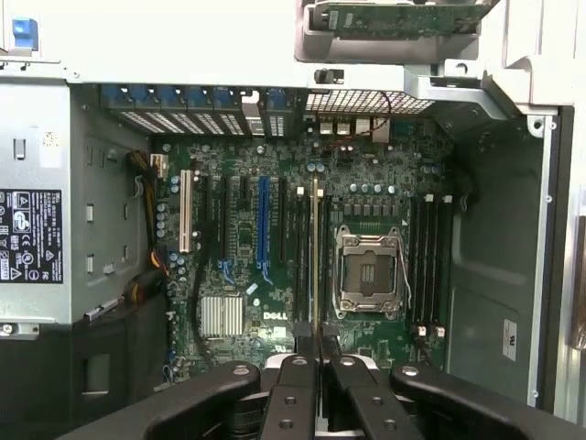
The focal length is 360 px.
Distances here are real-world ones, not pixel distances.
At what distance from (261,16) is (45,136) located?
0.268 meters

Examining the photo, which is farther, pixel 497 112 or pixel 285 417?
pixel 497 112

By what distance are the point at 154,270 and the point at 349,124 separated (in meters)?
0.242

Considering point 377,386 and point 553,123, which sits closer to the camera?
point 377,386

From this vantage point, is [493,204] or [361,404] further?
[493,204]

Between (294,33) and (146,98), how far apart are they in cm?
20.7

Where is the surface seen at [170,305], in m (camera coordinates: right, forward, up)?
(-0.133, 0.393, -0.089)

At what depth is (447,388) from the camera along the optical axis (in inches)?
3.59

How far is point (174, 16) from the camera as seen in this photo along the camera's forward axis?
395 mm

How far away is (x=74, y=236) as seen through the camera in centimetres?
25.1

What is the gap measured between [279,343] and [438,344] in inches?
6.98

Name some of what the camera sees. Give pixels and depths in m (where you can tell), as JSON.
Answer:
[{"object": "processor socket", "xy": [369, 271], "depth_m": 0.393}, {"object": "ram", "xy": [316, 266]}]

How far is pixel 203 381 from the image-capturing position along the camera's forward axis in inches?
3.67

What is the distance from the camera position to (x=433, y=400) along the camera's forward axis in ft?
0.299

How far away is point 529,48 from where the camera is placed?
40.8 cm

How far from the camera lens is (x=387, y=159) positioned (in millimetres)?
391

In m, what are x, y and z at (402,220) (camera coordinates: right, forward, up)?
(0.121, 0.394, 0.004)

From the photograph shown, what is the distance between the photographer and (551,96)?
0.791ft
